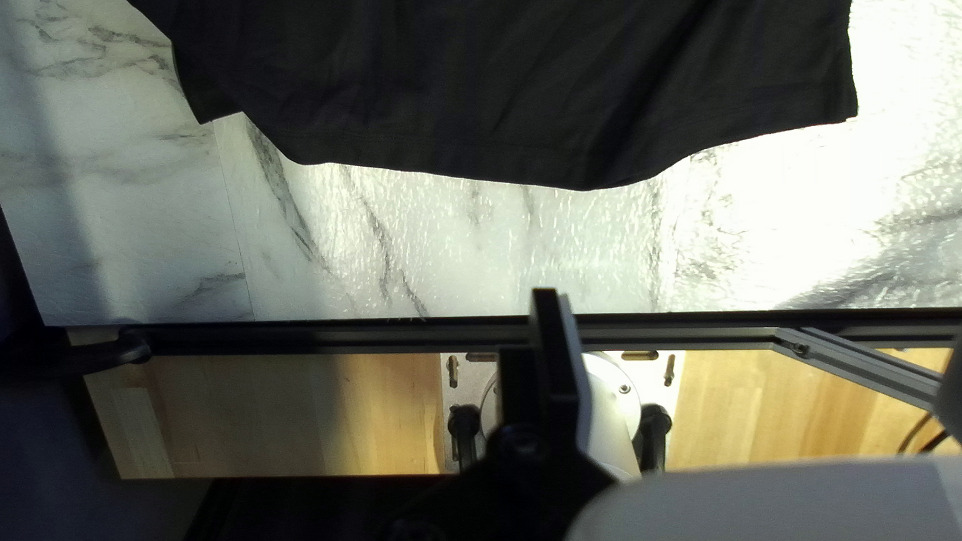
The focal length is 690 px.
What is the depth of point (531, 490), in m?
0.100
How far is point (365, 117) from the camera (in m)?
0.423
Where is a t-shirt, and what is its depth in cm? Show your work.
Pixel: (522, 74)
Edges: (180, 77), (852, 77)
Span in pixels = 852 - 180 = 672 px
Actual span: about 40.1 cm
Distance from the camera = focal length * actual span / span in pixels = 690 * 40.1 / 672 = 41.2 cm
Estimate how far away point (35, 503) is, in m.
0.541
